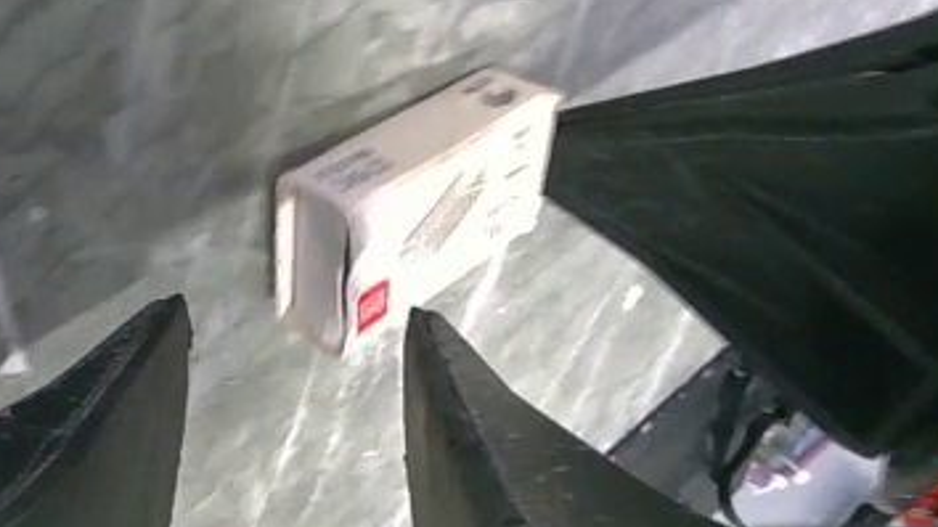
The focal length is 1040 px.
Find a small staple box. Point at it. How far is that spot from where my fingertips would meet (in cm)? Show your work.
Where the fingertips would meet: at (294, 326), depth ~ 14.9 cm
Small staple box: at (412, 202), depth ~ 17.3 cm
Forward = object depth - fingertip depth = 17.3 - 14.9 = 2.4 cm
Right of the fingertips ~ 1.9 cm
Down from the fingertips ~ -1.8 cm
Distance = sqrt(forward**2 + right**2 + down**2) = sqrt(2.4**2 + 1.9**2 + (-1.8)**2) = 3.6 cm
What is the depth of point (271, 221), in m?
0.176
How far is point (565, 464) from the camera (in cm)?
8.8
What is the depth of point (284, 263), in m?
0.180
